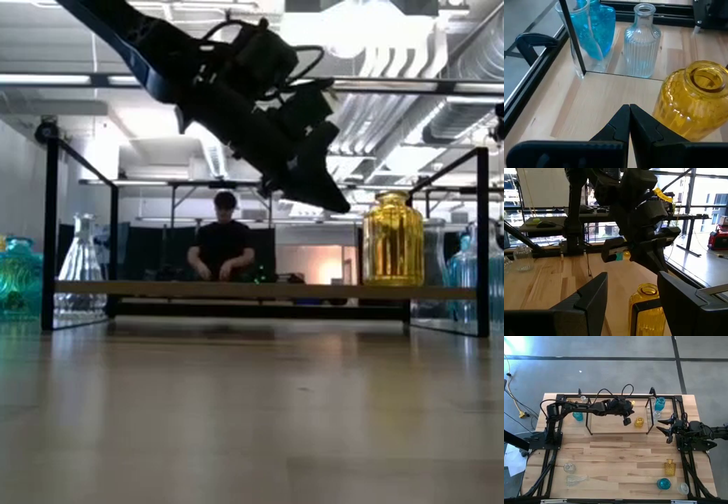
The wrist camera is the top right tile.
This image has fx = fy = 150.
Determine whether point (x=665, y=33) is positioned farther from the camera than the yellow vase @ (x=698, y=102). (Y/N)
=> Y
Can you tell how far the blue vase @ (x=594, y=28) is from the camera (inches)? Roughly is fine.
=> 10 in
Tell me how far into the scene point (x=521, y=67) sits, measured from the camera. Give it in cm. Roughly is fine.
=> 159 cm
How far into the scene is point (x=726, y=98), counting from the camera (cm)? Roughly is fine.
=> 11 cm
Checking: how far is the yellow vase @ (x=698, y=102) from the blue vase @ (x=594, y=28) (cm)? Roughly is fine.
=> 21 cm
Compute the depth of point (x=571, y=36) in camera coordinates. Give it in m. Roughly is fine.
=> 0.20 m
